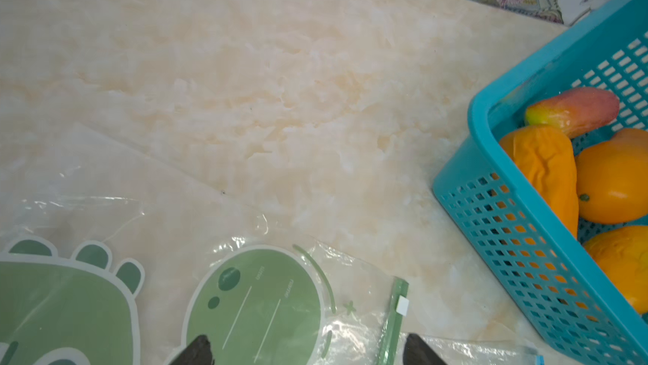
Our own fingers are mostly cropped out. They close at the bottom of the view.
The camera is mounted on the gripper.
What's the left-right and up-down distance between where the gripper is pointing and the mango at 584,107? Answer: Right 31.6 centimeters, up 5.4 centimeters
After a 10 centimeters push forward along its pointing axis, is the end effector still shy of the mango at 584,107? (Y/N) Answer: Y
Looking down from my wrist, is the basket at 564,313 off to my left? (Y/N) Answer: N
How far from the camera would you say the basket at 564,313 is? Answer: Around 20.1 centimeters
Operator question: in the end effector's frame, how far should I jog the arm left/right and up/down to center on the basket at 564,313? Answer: Right 20.5 centimeters, down 7.4 centimeters
